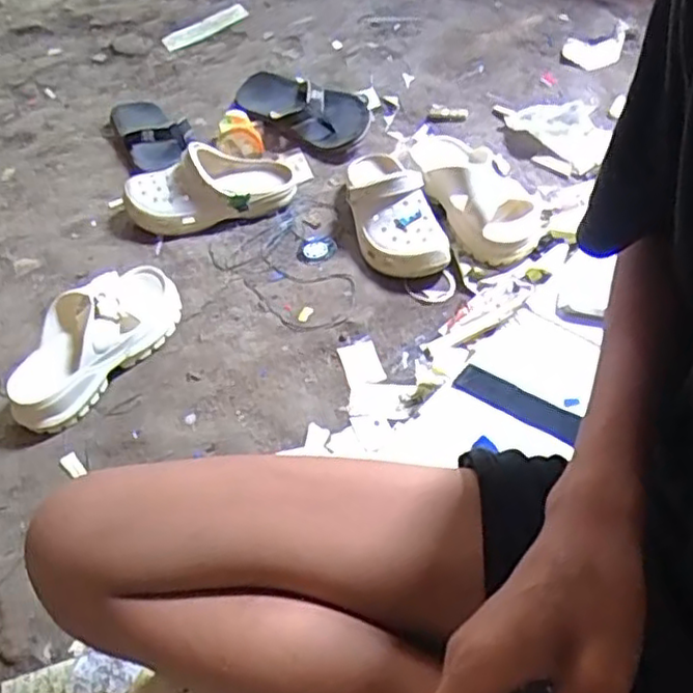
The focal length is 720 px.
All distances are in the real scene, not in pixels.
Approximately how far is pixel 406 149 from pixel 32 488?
675 mm

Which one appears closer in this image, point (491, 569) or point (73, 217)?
point (491, 569)

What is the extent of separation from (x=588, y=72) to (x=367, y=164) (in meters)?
0.417

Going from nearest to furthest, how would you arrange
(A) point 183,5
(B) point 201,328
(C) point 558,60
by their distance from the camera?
1. (B) point 201,328
2. (C) point 558,60
3. (A) point 183,5

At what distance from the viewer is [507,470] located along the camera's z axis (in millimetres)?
498

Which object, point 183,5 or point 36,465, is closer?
point 36,465

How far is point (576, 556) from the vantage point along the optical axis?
32.1cm

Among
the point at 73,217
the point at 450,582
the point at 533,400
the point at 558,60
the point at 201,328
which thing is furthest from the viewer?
the point at 558,60

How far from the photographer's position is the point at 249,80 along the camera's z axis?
1.201 metres

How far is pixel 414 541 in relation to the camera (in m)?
0.469

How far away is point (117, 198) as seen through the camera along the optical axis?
42.69 inches

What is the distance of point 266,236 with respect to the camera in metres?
0.995

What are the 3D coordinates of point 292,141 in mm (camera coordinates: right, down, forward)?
(-84, -317, 1111)

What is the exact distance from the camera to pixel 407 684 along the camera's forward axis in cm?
42.8

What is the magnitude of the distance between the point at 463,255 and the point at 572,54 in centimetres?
49.0

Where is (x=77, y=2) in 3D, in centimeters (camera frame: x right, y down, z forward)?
(-59.9, -76.6, 159.7)

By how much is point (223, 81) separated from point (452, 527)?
1.012 meters

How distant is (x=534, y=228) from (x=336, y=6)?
66.5 centimetres

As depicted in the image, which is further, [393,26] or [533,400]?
[393,26]

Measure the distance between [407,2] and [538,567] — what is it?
1.240m

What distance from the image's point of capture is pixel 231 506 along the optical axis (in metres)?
0.474

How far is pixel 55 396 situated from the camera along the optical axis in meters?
0.797

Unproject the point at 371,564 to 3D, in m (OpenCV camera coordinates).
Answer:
(0.016, 0.141, 0.463)
